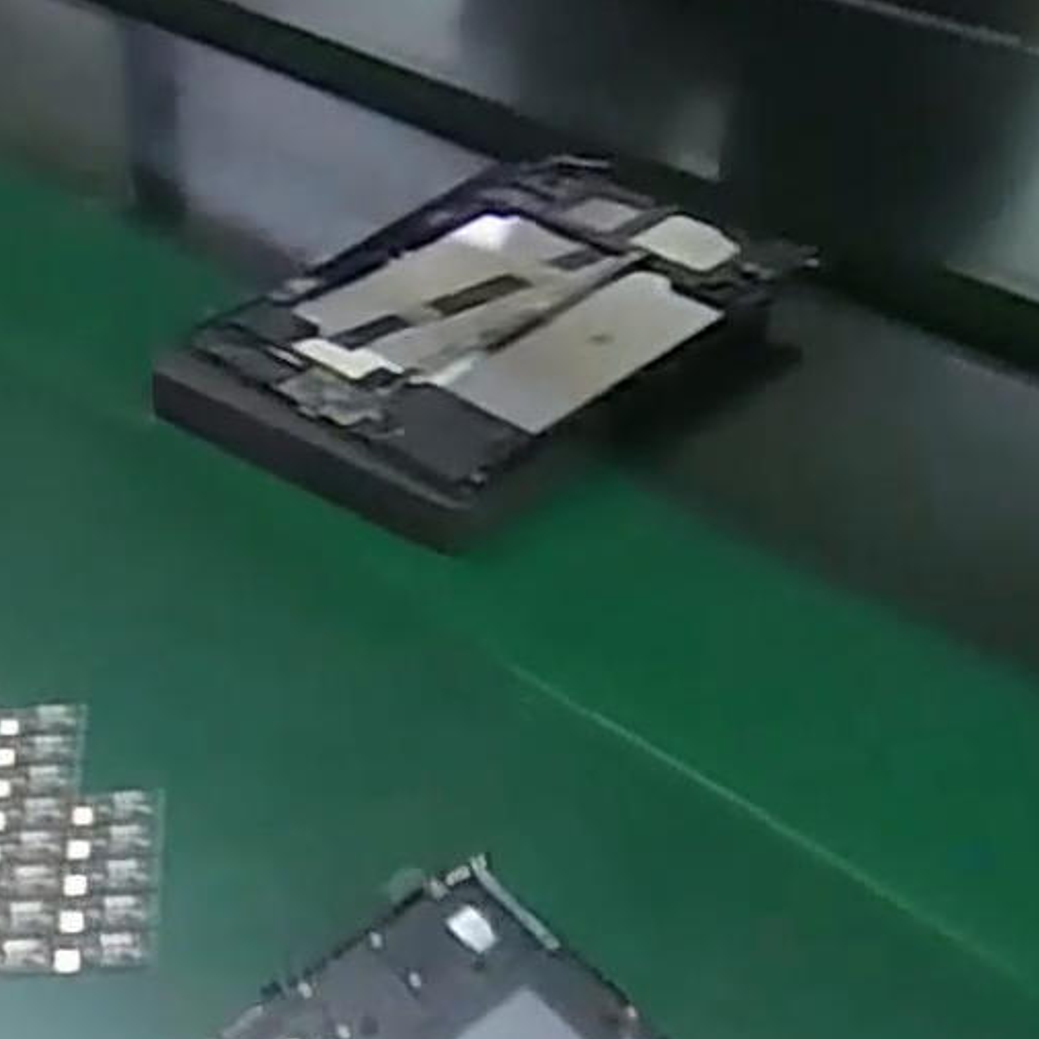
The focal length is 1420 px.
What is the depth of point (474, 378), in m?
0.574
